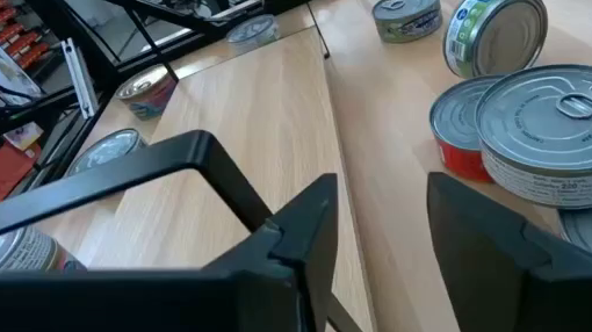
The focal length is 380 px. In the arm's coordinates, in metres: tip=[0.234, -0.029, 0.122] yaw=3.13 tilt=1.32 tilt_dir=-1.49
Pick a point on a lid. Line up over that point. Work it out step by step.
Lid: pixel (568, 118)
Going straight down, the gripper lands: below the picture
Gap right in the picture ~ 0.092 m
Gap up in the picture ~ 0.090 m
Picture right, in the arm's axes = (cos(yaw), sin(yaw)) = (cos(3.13), sin(3.13)) = (-1.000, 0.012)
Picture up, in the arm's axes = (-sin(yaw), cos(yaw)) = (-0.012, -1.000)
Move = gap right * picture right + gap up * picture up = 0.092 * (-1.000, 0.012) + 0.090 * (-0.012, -1.000) = (-0.093, -0.089) m
New position = tip + move = (0.234, -0.029) + (-0.093, -0.089) = (0.141, -0.118) m
Length of the move = sqrt((-0.093)**2 + (-0.089)**2) = 0.129 m
Lined up to begin with (within 0.02 m)? 0.129 >= 0.02, so no
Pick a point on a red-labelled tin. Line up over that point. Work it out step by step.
Red-labelled tin: pixel (454, 107)
Going straight down, the gripper lands: below the picture
Gap right in the picture ~ 0.043 m
Gap up in the picture ~ 0.166 m
Picture right, in the arm's axes = (cos(yaw), sin(yaw)) = (cos(3.13), sin(3.13)) = (-1.000, 0.012)
Picture up, in the arm's axes = (-sin(yaw), cos(yaw)) = (-0.012, -1.000)
Move = gap right * picture right + gap up * picture up = 0.043 * (-1.000, 0.012) + 0.166 * (-0.012, -1.000) = (-0.045, -0.165) m
New position = tip + move = (0.234, -0.029) + (-0.045, -0.165) = (0.189, -0.194) m
Length of the move = sqrt((-0.045)**2 + (-0.165)**2) = 0.171 m
Lined up to begin with (within 0.02 m)? 0.171 >= 0.02, so no
